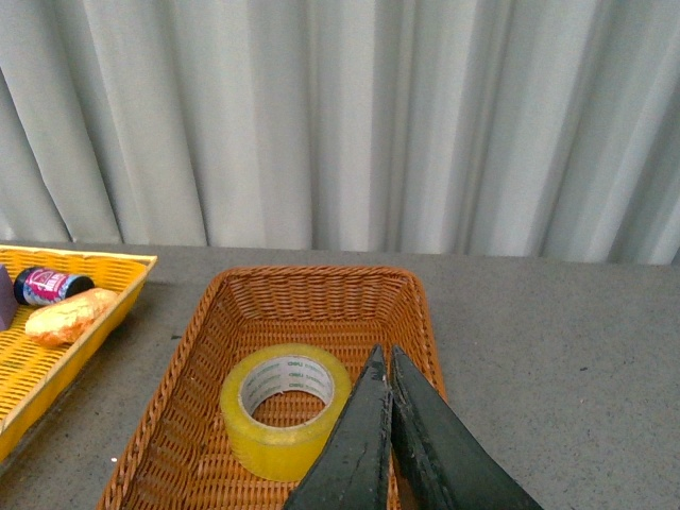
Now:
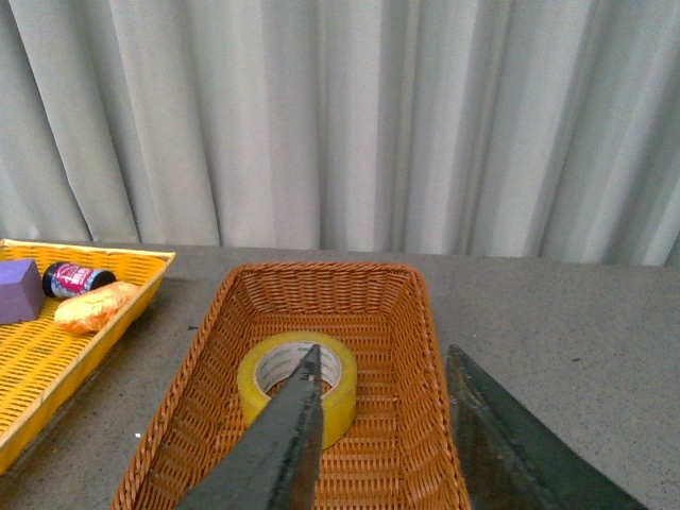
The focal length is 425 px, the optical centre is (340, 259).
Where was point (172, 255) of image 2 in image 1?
[154, 259]
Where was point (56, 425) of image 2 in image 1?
[24, 450]
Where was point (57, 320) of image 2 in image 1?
[28, 331]
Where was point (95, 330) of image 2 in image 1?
[69, 342]
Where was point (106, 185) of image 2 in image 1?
[84, 183]
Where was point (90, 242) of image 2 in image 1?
[69, 243]
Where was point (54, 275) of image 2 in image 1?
[26, 282]
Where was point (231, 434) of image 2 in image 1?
[215, 458]
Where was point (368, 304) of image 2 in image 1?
[362, 310]
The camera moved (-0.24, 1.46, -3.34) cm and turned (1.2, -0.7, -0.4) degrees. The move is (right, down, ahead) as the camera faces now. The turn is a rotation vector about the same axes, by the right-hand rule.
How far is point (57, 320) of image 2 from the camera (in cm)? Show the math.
Match in image 1: (28, 331)
Lens distortion: small
With the camera's turn undone = (28, 331) rotated by (-1.2, 0.7, 0.4) degrees = (34, 337)
Shift in x = 34 - 57 = -23 px
Pixels from centre = 34 - 340 = -306 px
Depth = (focal length * move right - pixels from centre * move ahead) / shift = (425 * (-0.24) - (-306) * (-3.34)) / (-23) = (-102 - 1022.04) / (-23) = -1124.04 / (-23) = 48.9 cm
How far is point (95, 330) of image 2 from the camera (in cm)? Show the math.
Match in image 1: (69, 342)
Lens distortion: small
With the camera's turn undone = (69, 342) rotated by (-1.2, 0.7, 0.4) degrees = (75, 349)
Shift in x = 75 - 95 = -20 px
Pixels from centre = 75 - 340 = -265 px
Depth = (focal length * move right - pixels from centre * move ahead) / shift = (425 * (-0.24) - (-265) * (-3.34)) / (-20) = (-102 - 885.1) / (-20) = -987.1 / (-20) = 49.4 cm
